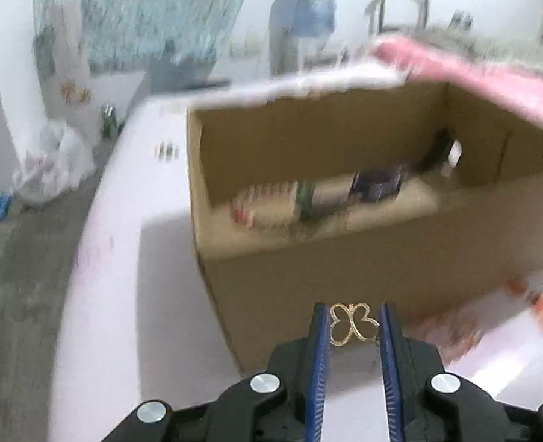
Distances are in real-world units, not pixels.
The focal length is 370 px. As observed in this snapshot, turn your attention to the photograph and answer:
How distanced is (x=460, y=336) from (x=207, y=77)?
2.078 metres

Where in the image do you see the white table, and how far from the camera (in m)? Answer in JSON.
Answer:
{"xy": [111, 322], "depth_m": 0.283}

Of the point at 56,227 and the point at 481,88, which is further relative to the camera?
the point at 56,227

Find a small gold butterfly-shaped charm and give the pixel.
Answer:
(351,322)

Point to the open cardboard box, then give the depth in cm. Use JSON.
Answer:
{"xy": [388, 262], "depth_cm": 19.8}

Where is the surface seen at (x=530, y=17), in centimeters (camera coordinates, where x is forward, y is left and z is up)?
(215.3, -201.7, 172.8)

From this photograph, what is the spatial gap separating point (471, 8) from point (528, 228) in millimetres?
2669

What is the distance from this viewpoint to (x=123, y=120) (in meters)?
1.999

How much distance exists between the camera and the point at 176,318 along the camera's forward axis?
0.283m

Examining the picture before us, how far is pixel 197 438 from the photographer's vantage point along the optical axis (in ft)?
0.228

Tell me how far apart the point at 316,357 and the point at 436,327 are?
0.631ft

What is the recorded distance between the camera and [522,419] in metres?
0.059

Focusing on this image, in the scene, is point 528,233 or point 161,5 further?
point 161,5

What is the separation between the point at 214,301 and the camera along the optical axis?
190 millimetres

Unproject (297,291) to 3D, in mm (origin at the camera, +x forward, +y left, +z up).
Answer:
(195, -13, -37)

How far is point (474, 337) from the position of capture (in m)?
0.230

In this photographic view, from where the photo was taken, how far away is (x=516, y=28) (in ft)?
7.188

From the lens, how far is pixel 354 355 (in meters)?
0.240

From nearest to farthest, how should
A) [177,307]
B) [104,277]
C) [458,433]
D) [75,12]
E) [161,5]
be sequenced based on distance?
[458,433]
[177,307]
[104,277]
[75,12]
[161,5]

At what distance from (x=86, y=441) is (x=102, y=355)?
2.86 inches
